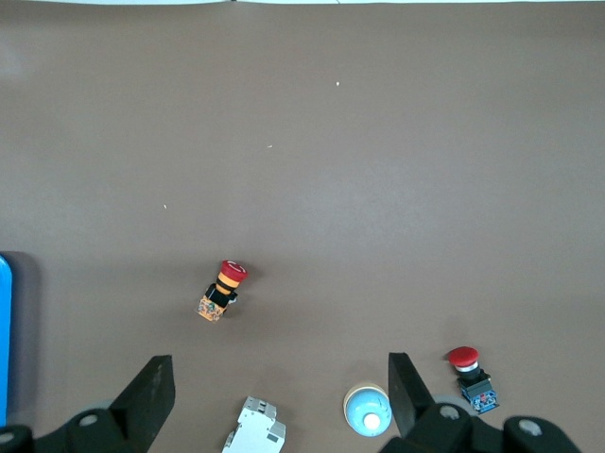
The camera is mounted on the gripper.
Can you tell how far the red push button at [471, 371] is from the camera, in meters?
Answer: Approx. 0.469 m
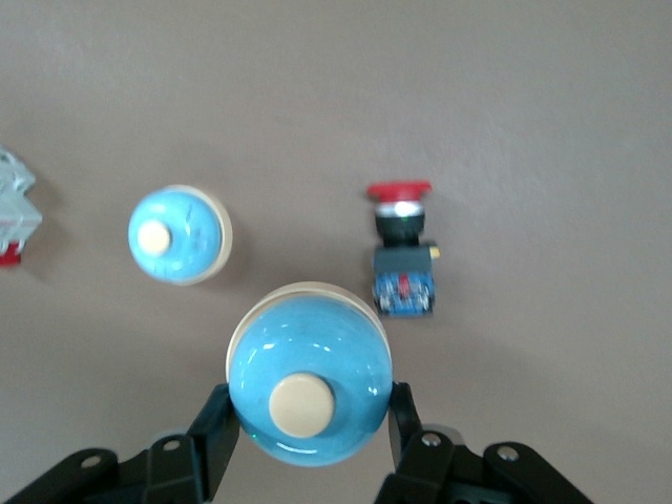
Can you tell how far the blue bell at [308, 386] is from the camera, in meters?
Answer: Approx. 0.120 m
